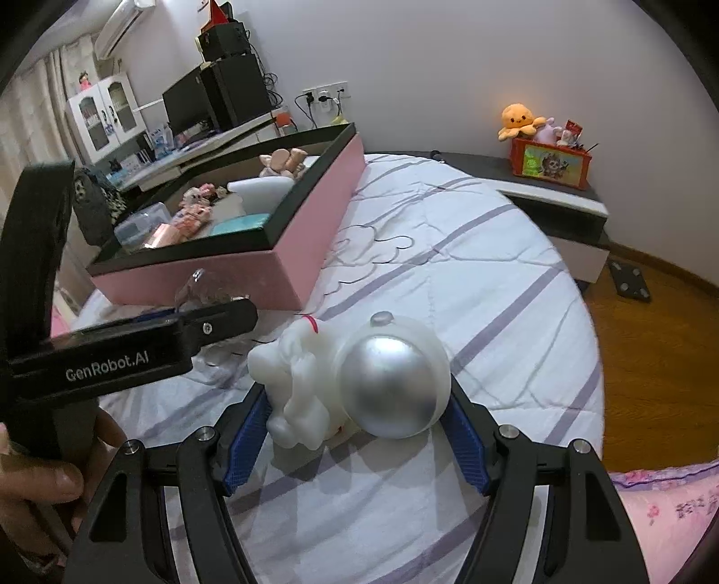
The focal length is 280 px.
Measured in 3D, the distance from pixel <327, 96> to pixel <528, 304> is 1.37 m.
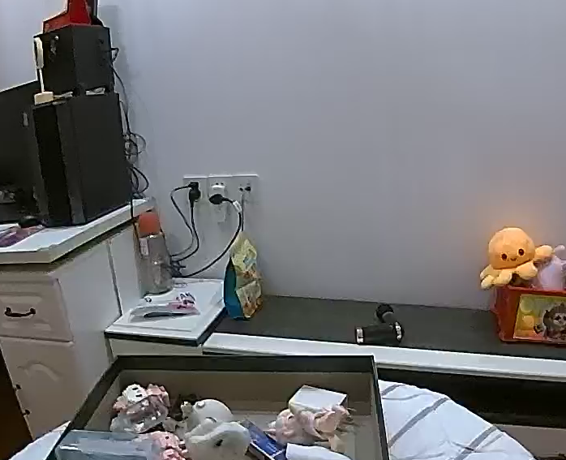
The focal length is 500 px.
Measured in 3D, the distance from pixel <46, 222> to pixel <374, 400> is 1.21 m.
